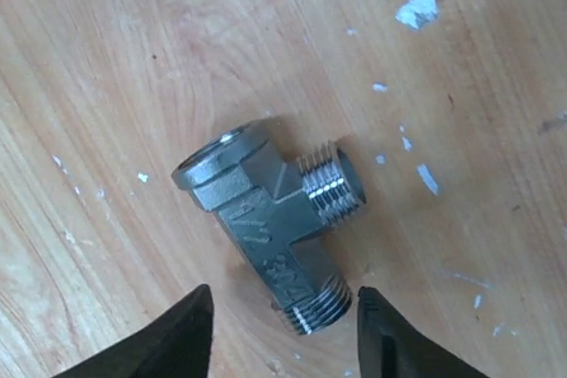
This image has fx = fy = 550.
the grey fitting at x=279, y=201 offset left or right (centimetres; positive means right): -0.1
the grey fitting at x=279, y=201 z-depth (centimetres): 12.5
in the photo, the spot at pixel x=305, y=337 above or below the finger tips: below
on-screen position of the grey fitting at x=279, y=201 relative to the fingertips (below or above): above
